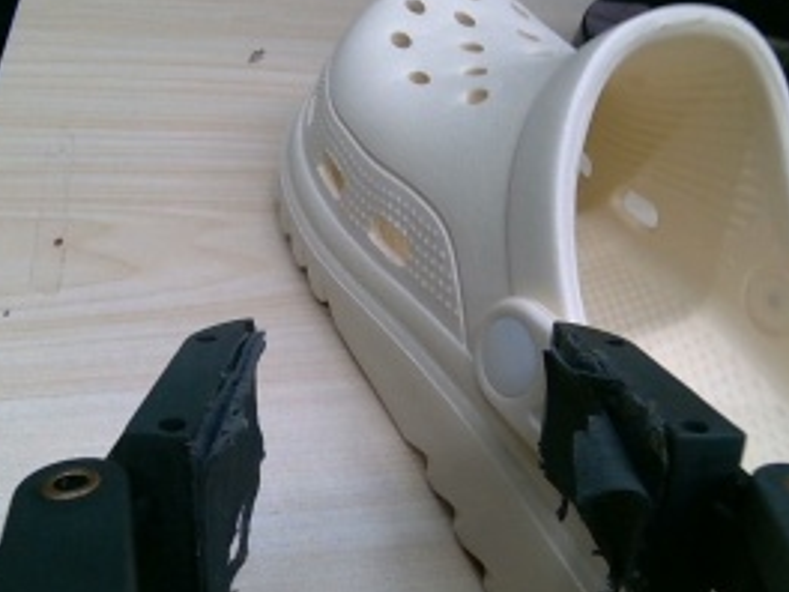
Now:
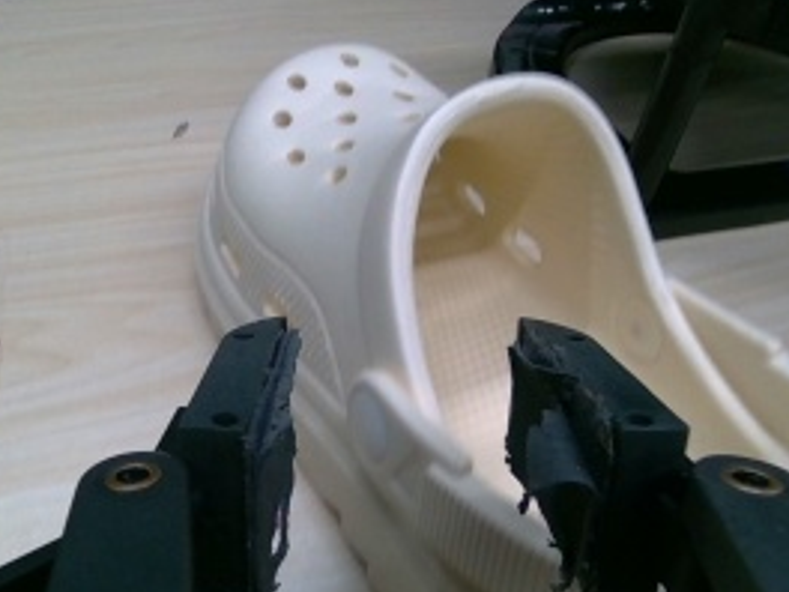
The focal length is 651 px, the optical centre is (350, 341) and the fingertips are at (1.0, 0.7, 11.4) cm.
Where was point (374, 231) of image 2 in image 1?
[531, 146]
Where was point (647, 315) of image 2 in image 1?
out of view
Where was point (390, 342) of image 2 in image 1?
[543, 269]
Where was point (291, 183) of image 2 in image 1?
[416, 103]
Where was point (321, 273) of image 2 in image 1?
[454, 195]
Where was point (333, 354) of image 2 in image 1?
[457, 283]
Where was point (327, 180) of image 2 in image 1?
[461, 101]
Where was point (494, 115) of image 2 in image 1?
[668, 46]
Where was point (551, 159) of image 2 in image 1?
[697, 113]
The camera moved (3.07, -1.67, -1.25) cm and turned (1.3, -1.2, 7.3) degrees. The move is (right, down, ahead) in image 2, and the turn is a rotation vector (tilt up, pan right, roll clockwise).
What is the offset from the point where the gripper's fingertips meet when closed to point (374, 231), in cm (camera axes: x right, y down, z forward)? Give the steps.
Same point in image 1: (531, 146)
Lens distortion: small
Without the rotation = (531, 146) rotated by (-1.3, 1.2, -7.3) degrees = (519, 139)
Parallax in x = 519 − 374 = 145 px
Pixels from centre = 519 − 350 = 169 px
Depth = (focal length × move right − pixels from centre × move ahead) ÷ parallax = (651 × 3.07 − 169 × (-1.25)) ÷ 145 = (1998.57 − (-211.25)) ÷ 145 = 2209.82 ÷ 145 = 15.2 cm
Right of the camera = (x − centre x) × depth ÷ focal length = (374 − 350) × 15.2 ÷ 651 = 0.6 cm
Down from the camera = (y − centre y) × depth ÷ focal length = (231 − 341) × 15.2 ÷ 651 = -2.6 cm
Offset = (right, down, depth) − fingertips = (0.6, -2.6, 15.2) − (1.0, 0.7, 11.4) = (-0.4, -3.3, 3.8) cm
Between the fingers? no
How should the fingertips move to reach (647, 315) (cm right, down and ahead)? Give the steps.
Same point in image 1: out of view, so can't triangulate
Depth by eye ≈ 17.5 cm
Right of the camera = (x − centre x) × depth ÷ focal length = (647 − 350) × 17.5 ÷ 651 = 8.0 cm
Down from the camera = (y − centre y) × depth ÷ focal length = (315 − 341) × 17.5 ÷ 651 = -0.7 cm
Offset = (right, down, depth) − fingertips = (8.0, -0.7, 17.5) − (1.0, 0.7, 11.4) = (7.0, -1.4, 6.1) cm
Between the fingers? no
